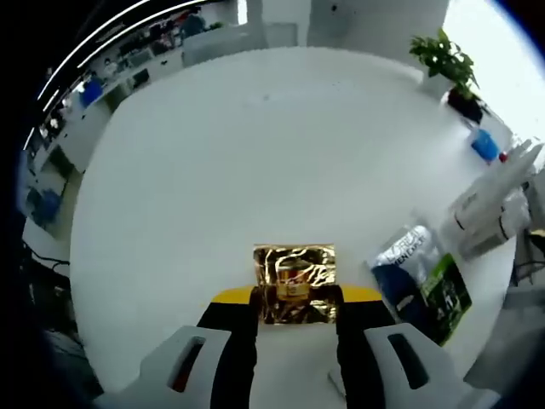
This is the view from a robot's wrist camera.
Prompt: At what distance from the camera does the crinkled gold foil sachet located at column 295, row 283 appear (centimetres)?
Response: 12 centimetres

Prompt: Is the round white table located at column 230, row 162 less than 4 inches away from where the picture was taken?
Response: no

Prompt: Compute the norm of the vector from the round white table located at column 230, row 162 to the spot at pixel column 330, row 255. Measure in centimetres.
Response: 16 centimetres

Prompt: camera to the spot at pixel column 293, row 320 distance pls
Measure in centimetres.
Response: 11 centimetres

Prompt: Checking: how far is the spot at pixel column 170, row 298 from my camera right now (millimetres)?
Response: 130 millimetres

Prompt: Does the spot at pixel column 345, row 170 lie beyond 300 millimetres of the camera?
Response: no

